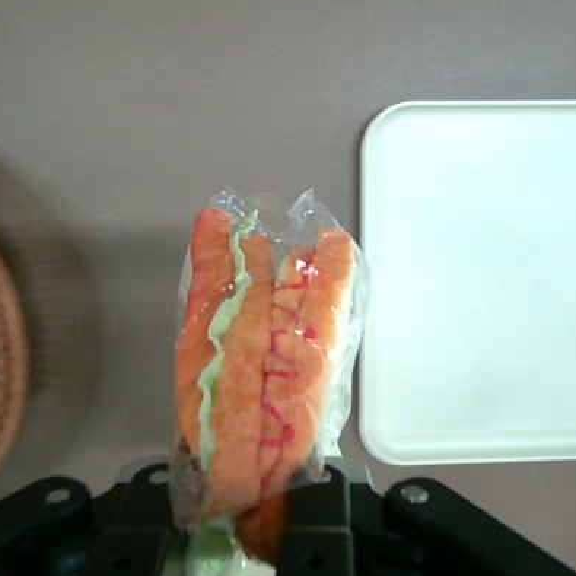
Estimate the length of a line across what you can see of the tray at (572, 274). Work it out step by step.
Actual size: about 26.9 cm
Edges: (558, 101), (561, 460)
Size in pixels = sqrt((561 - 558)^2 + (460 - 101)^2) = 359 px
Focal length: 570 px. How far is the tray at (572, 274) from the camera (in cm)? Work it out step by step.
Distance = focal length * actual size / size in pixels = 570 * 26.9 / 359 = 42.7 cm
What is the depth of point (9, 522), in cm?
10.1
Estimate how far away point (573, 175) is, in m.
0.398
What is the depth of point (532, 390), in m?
0.424
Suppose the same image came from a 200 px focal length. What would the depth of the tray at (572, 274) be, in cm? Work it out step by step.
Distance = focal length * actual size / size in pixels = 200 * 26.9 / 359 = 15.0 cm
